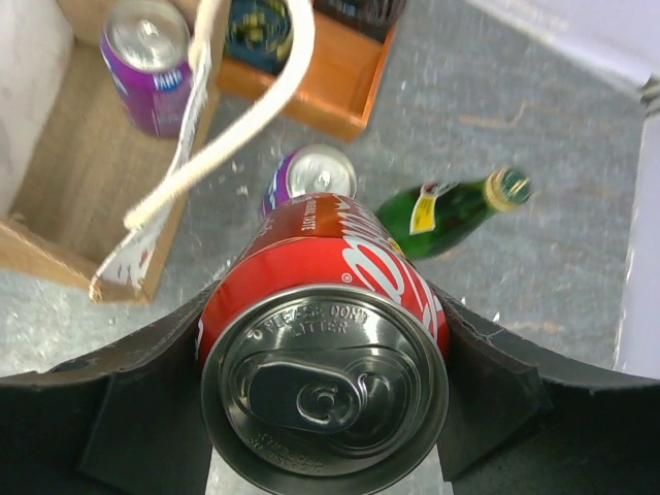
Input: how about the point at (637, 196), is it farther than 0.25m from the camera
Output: yes
